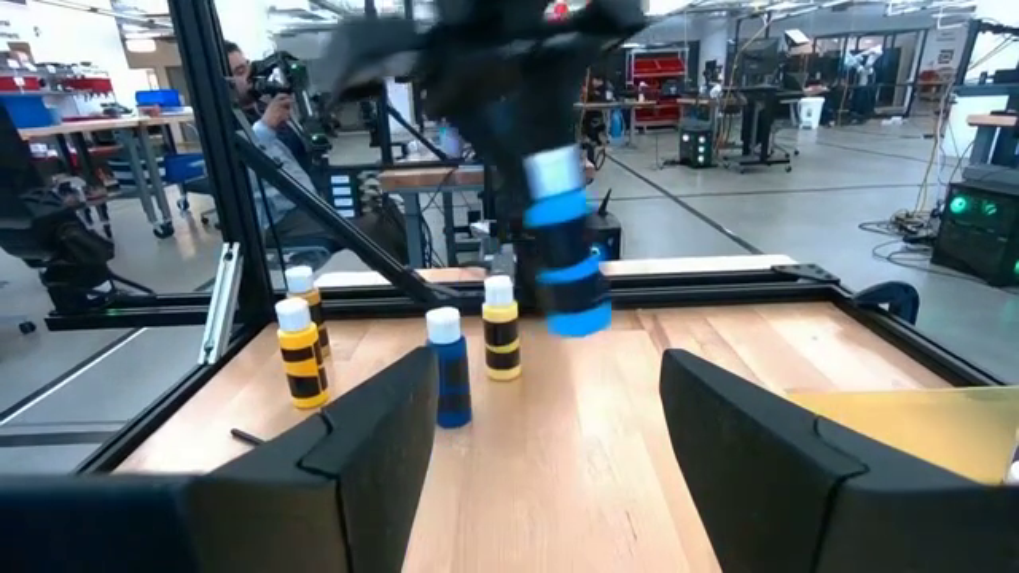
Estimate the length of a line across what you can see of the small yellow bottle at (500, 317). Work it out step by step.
Physical size ~ 10.2 cm
Opposite edges: (498, 276), (504, 379)
Size in pixels = sqrt((504 - 498)**2 + (379 - 276)**2) = 103 px
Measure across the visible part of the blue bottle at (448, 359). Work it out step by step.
Physical size ~ 10.4 cm
Opposite edges: (443, 307), (456, 428)
Size in pixels = sqrt((456 - 443)**2 + (428 - 307)**2) = 122 px
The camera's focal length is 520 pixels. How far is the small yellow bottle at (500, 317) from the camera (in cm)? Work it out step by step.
Distance = focal length * physical size / size in pixels = 520 * 10.2 / 103 = 51.5 cm
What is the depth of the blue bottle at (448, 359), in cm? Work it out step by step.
Distance = focal length * physical size / size in pixels = 520 * 10.4 / 122 = 44.3 cm
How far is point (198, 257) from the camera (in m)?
3.634
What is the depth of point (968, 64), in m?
3.340
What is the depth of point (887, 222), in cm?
376.2
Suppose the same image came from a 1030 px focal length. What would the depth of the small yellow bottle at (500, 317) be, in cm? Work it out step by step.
Distance = focal length * physical size / size in pixels = 1030 * 10.2 / 103 = 102.0 cm
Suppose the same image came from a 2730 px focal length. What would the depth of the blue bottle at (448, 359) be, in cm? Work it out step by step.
Distance = focal length * physical size / size in pixels = 2730 * 10.4 / 122 = 232.7 cm
